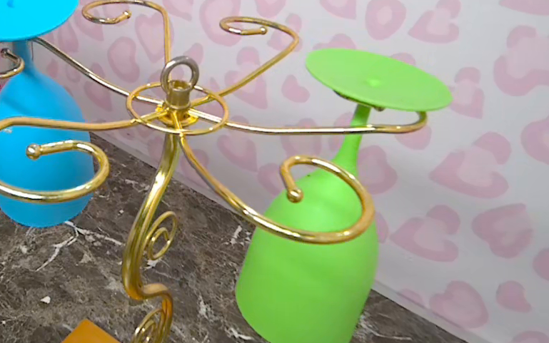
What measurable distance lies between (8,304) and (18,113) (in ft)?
0.99

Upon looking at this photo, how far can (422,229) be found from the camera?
2.171ft

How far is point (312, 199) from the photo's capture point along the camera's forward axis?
314mm

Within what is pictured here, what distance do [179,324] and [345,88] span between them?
367 mm

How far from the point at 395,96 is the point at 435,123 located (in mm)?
348

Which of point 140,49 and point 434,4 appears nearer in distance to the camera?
point 434,4

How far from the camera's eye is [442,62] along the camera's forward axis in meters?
0.58

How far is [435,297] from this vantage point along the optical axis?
692 millimetres

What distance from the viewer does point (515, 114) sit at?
0.57 m

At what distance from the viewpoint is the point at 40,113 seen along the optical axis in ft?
0.93

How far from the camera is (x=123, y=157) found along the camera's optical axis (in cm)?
75.4

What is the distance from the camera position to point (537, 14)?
1.743 ft

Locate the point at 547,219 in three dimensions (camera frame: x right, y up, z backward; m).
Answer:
(0.266, -0.043, -0.603)

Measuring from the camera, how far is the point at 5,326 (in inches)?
18.29

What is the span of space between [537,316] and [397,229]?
0.16 metres

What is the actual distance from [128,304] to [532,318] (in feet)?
1.48

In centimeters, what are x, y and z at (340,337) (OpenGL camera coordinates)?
(3.7, -10.0, -34.5)

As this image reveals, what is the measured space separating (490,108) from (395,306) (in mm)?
242

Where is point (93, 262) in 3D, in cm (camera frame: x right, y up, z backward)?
(-22.3, -10.8, -56.7)
